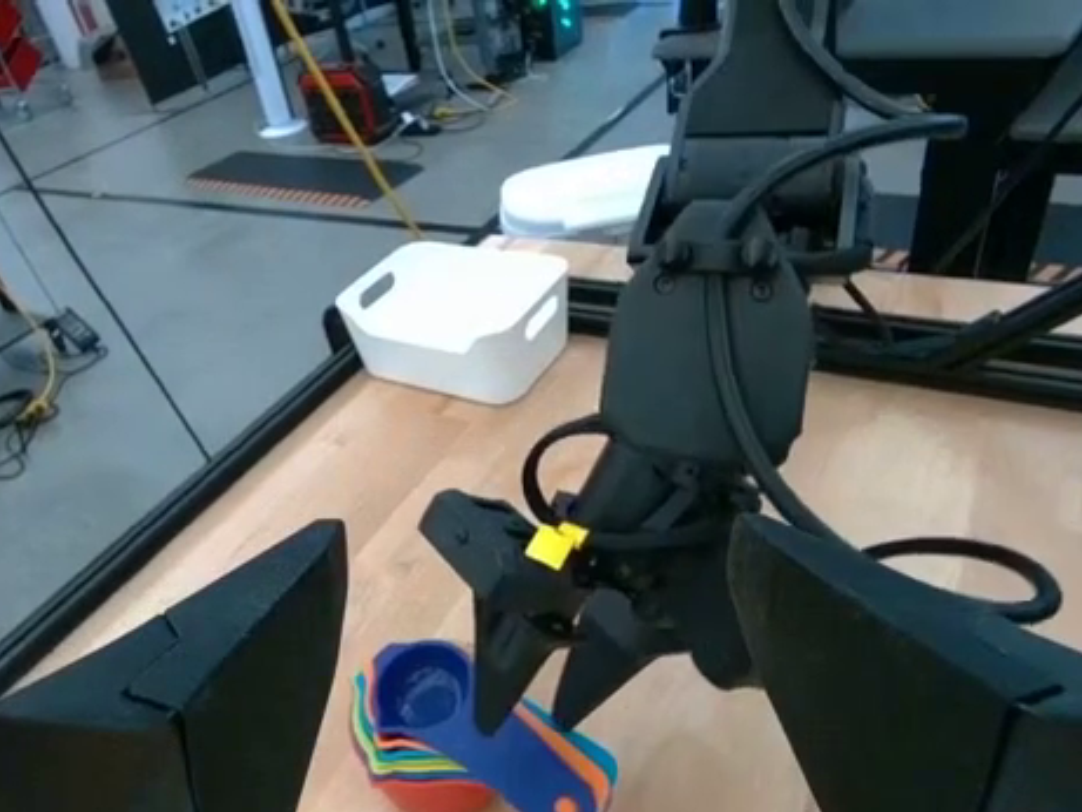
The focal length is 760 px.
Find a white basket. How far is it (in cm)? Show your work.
Location: (454, 313)
Edge pixels: (340, 310), (567, 334)
Apparent size = sqrt((567 - 340)^2 + (334 - 310)^2) = 228 px
Physical size ≈ 21.6 cm
Distance = focal length * physical size / apparent size = 760 * 21.6 / 228 = 72.0 cm
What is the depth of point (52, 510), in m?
2.097
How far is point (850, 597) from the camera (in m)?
0.079
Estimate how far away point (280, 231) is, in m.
3.360
